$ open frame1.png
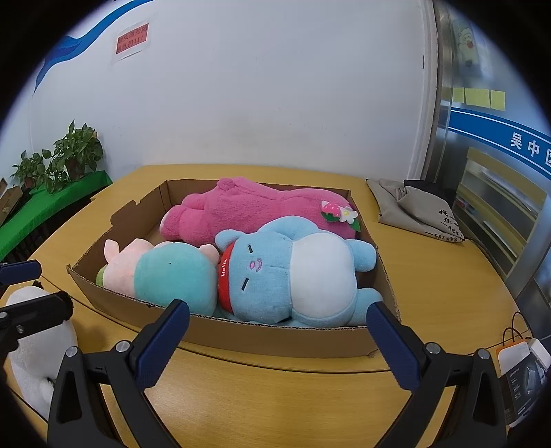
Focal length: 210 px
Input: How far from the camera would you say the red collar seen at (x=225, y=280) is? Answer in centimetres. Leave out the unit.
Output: 23.2
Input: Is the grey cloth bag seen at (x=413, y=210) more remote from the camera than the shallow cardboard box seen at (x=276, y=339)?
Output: Yes
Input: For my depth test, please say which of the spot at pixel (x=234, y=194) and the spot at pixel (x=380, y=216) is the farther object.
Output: spot at pixel (x=380, y=216)
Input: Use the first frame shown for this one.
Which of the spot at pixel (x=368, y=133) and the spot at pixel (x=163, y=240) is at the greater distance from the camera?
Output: spot at pixel (x=368, y=133)
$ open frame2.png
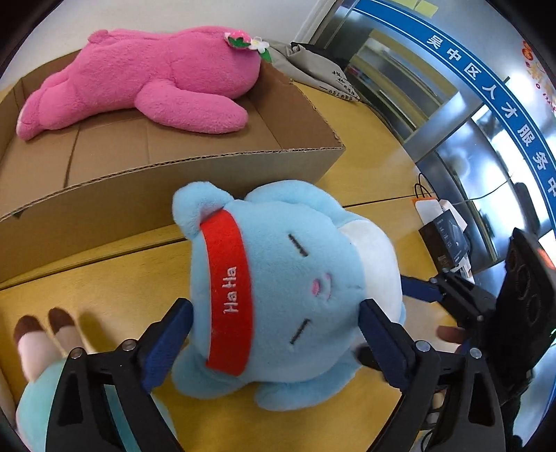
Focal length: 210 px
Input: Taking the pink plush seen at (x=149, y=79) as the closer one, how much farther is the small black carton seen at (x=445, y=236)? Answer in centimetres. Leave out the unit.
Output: 14.5
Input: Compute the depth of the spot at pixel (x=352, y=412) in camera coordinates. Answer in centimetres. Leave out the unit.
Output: 16.0
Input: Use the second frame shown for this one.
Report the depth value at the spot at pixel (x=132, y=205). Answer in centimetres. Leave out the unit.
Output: 11.9
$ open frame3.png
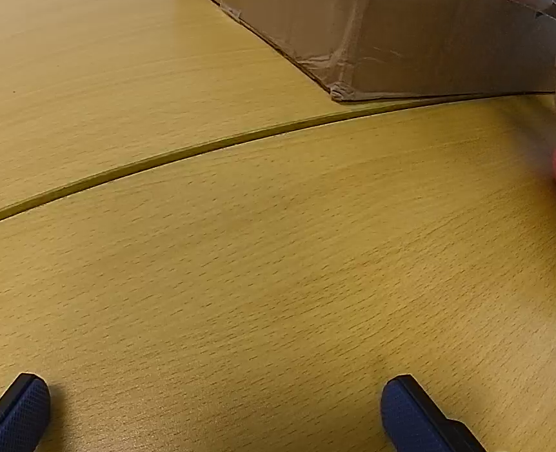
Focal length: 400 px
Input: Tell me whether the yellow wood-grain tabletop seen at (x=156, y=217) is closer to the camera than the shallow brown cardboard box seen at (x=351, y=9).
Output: Yes
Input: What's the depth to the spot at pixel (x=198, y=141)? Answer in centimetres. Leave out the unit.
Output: 19.7
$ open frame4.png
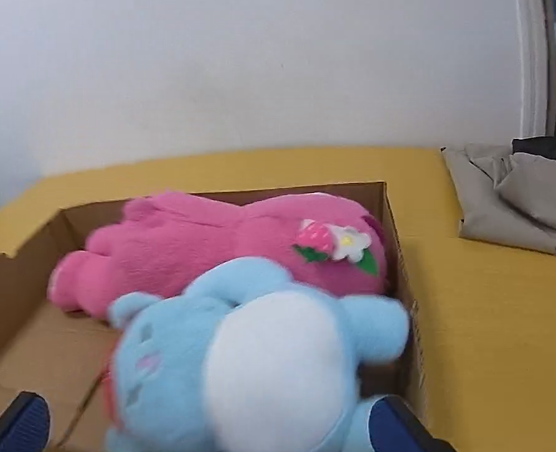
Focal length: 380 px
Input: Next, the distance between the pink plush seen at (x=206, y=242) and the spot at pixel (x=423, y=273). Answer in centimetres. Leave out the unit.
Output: 25.7
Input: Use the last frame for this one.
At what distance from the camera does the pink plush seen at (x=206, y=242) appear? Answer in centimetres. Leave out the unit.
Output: 33.9
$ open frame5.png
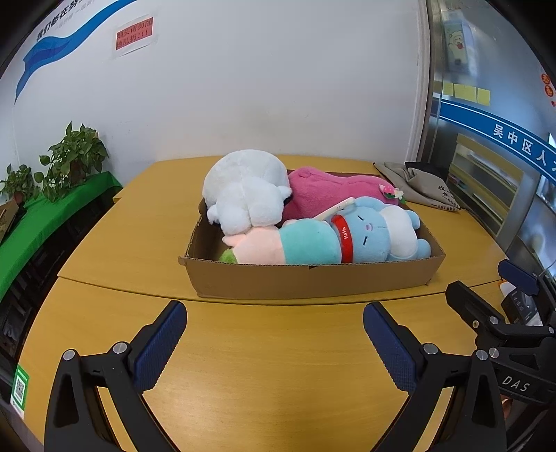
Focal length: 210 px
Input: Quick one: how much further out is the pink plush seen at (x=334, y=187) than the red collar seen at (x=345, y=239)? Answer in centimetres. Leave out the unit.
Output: 10.6
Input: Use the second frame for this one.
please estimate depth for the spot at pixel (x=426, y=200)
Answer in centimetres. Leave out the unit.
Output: 41.0
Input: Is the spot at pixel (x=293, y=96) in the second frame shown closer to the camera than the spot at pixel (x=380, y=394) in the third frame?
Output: No
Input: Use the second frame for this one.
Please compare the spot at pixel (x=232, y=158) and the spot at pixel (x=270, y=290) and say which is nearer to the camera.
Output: spot at pixel (x=270, y=290)
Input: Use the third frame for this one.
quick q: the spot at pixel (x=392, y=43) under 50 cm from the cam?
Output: Yes
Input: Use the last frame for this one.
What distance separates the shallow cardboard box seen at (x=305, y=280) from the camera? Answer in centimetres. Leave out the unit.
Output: 30.4
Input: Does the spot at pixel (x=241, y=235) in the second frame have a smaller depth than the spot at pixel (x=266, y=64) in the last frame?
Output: Yes
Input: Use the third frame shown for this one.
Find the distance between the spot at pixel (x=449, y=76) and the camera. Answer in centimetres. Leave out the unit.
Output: 25.8
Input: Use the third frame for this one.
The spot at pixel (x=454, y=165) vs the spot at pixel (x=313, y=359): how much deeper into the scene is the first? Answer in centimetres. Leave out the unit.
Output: 8.5
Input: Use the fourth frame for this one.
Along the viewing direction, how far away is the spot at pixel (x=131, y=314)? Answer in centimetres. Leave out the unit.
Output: 27.7
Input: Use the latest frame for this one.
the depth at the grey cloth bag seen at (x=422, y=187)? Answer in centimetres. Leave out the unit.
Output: 64.2
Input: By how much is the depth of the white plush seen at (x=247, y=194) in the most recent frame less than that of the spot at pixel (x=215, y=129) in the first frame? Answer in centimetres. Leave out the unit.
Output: 48.0
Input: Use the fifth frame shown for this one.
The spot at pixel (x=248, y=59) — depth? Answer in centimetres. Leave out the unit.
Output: 66.3
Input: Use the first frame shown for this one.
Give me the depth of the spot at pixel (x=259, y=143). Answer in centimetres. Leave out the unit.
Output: 82.9
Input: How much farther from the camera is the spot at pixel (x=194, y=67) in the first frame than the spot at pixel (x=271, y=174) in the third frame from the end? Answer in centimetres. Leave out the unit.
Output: 44.9
